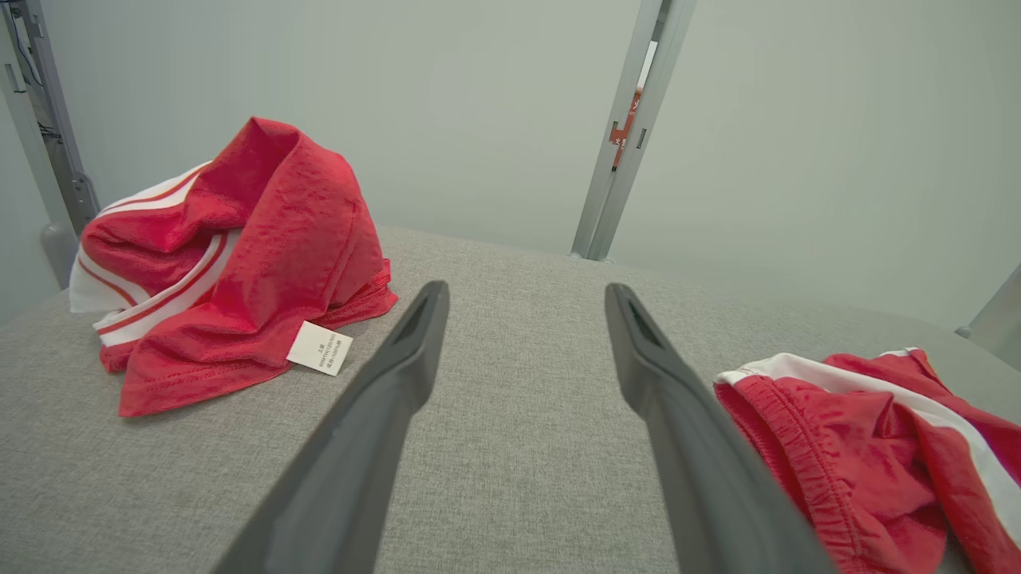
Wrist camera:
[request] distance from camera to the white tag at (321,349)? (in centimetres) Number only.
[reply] 24.2
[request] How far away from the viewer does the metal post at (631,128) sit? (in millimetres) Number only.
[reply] 672
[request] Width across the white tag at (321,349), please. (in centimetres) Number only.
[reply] 3.2
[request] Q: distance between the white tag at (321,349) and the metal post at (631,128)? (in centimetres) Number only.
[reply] 61.9
